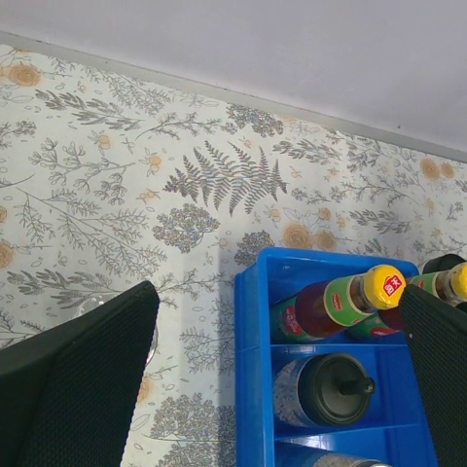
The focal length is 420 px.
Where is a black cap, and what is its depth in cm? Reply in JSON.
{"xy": [337, 386], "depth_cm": 35.2}
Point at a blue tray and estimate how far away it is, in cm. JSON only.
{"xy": [400, 422], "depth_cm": 46.2}
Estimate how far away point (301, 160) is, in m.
0.571
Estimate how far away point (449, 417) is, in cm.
10.6
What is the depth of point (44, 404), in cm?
7.8
